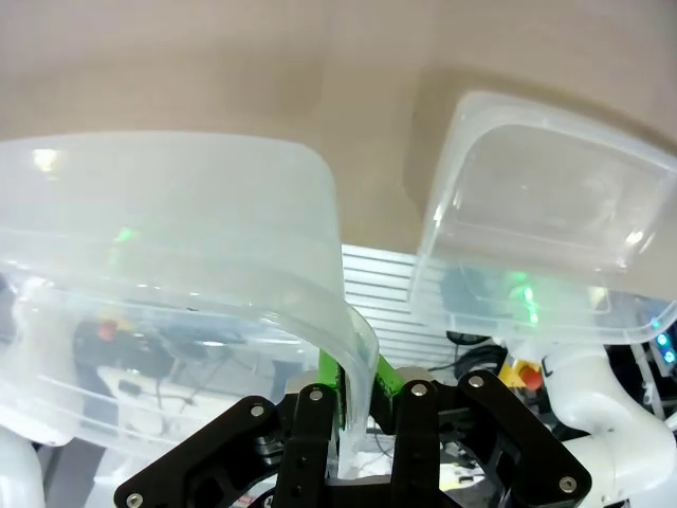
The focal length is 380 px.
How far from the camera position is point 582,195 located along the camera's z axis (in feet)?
1.102

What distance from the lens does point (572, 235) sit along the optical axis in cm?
37.1

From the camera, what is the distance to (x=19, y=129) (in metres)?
0.319

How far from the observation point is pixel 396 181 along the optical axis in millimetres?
351

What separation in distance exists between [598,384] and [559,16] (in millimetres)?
473

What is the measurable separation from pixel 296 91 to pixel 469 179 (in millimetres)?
176

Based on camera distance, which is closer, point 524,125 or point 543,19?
point 543,19

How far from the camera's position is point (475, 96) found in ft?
0.937

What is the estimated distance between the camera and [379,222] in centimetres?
38.5

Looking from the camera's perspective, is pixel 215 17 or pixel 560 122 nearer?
pixel 215 17

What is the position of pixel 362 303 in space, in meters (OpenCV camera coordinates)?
(0.042, 0.075, 0.689)

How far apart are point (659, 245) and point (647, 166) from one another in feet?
0.428

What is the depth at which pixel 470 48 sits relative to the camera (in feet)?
0.847

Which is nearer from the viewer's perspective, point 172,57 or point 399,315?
point 172,57

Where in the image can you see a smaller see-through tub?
[550, 212]

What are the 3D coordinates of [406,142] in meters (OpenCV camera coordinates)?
(0.059, -0.104, 0.321)

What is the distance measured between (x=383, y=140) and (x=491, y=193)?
0.119 metres

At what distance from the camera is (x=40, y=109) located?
0.304 metres
